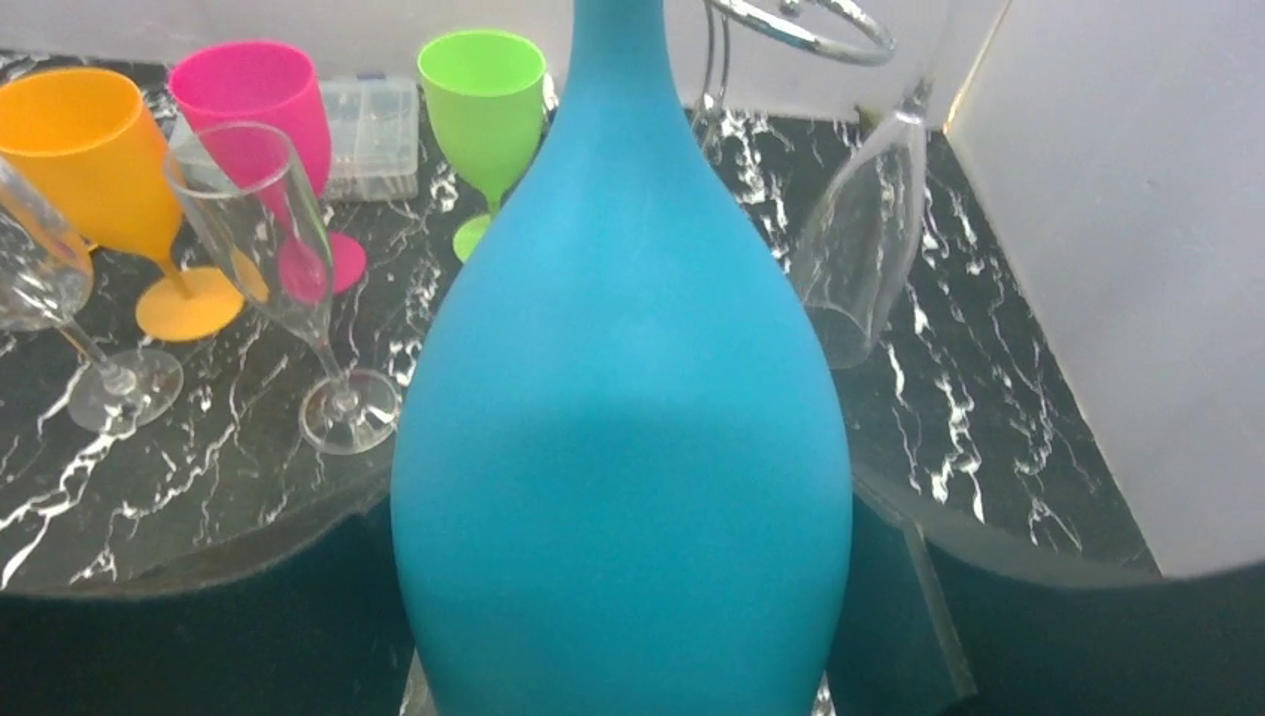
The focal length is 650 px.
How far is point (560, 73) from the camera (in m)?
0.70
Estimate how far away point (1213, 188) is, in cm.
41.9
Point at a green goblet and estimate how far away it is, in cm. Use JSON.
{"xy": [481, 66], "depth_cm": 46.8}
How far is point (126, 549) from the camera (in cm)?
38.3
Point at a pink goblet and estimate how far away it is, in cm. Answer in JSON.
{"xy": [243, 81], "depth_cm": 43.1}
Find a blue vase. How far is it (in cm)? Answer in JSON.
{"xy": [621, 485], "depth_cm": 7.8}
